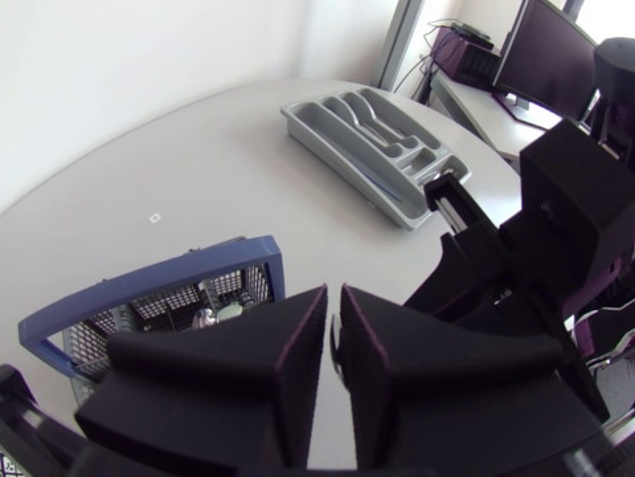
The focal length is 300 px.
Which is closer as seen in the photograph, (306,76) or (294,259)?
(294,259)

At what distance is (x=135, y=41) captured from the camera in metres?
0.418

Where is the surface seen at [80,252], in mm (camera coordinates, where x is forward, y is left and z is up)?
(366, 376, -30)

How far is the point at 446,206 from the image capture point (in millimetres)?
160

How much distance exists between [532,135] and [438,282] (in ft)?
4.112

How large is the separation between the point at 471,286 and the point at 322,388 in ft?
0.927

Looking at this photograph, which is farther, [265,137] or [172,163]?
[265,137]

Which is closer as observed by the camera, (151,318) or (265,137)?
(151,318)

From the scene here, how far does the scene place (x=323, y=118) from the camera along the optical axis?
1.979ft

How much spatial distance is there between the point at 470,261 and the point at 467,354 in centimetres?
9.2

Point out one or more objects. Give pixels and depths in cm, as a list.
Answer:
- blue-rimmed basket (150, 312): 30.7 cm

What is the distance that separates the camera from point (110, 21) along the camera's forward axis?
34.1 cm

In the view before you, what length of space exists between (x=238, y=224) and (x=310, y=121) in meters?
0.311

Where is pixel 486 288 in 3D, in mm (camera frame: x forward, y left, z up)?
(115, -73, -23)

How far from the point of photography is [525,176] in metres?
0.090

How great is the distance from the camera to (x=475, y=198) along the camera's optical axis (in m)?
0.606

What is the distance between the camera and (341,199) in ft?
1.726

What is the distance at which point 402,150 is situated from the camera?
1.879ft
